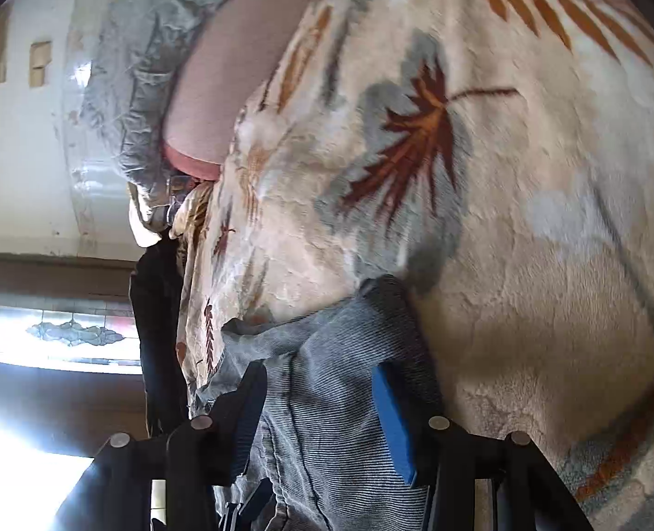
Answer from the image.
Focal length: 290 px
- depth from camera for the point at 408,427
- That's 7.2 centimetres.
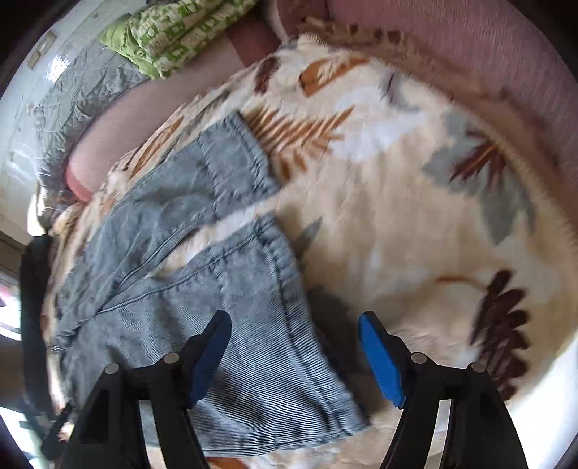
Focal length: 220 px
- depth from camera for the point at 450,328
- That's 10.5 centimetres.
